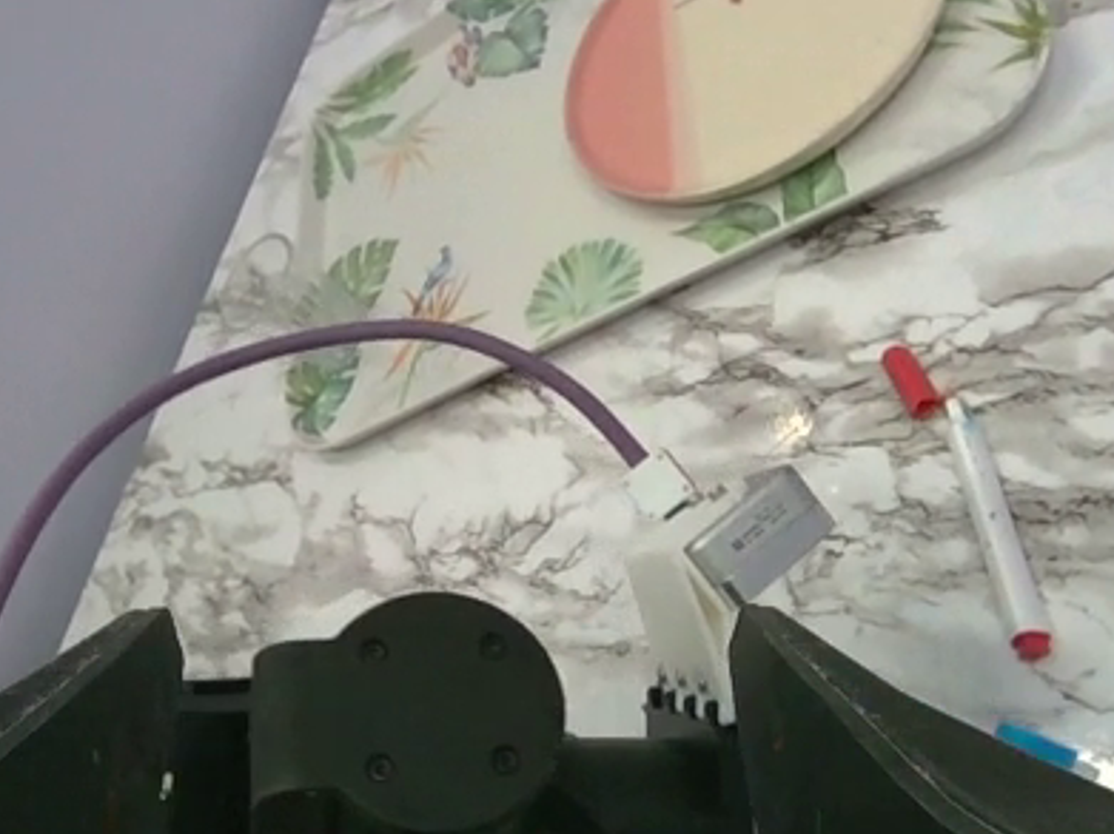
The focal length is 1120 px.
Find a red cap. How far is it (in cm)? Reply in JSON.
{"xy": [904, 371], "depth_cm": 44.5}
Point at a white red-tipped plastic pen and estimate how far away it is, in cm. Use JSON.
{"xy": [1024, 613], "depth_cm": 38.2}
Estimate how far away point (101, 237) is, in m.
0.81
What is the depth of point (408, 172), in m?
0.72
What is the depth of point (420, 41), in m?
0.77
